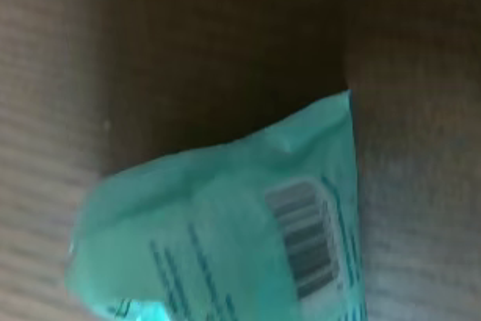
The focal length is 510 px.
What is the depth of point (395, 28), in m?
0.121
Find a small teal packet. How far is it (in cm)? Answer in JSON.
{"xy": [213, 248], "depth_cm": 9.9}
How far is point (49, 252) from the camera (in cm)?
14.5
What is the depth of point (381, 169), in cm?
13.2
